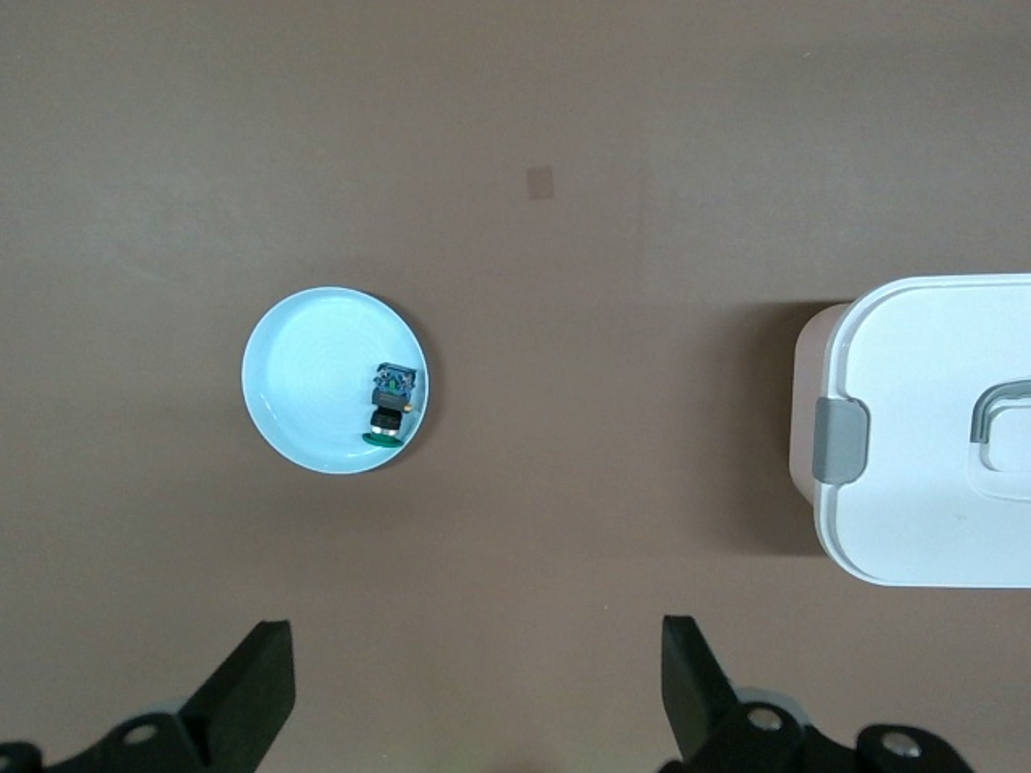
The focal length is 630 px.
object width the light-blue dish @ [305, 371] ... 18 centimetres.
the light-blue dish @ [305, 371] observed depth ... 62 centimetres.
